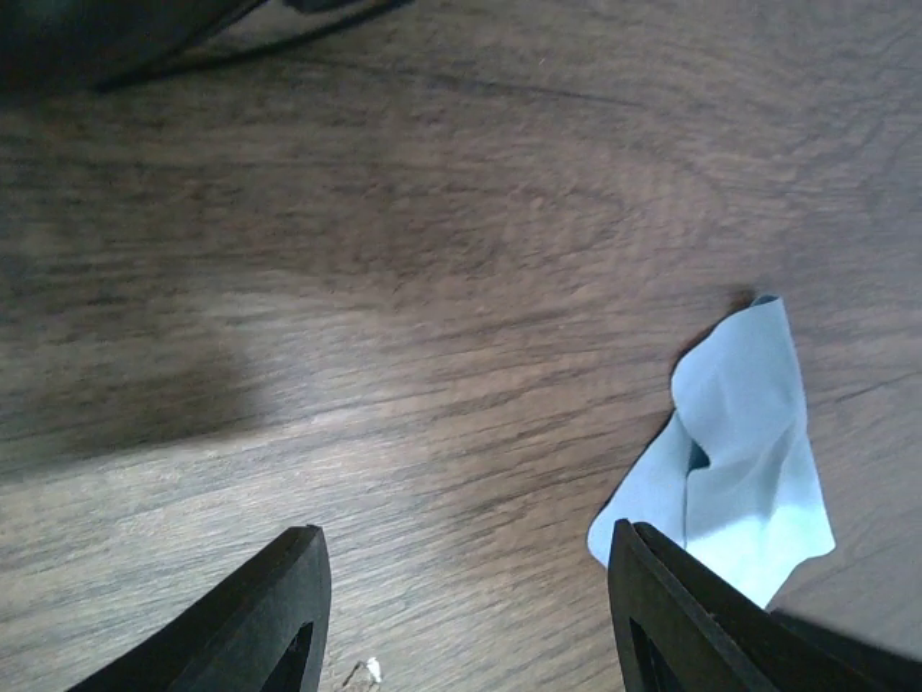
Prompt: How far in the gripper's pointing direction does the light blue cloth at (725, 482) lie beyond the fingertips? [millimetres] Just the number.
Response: 86

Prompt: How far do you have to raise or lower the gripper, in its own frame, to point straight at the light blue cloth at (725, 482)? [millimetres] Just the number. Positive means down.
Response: 52

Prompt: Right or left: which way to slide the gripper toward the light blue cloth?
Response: right

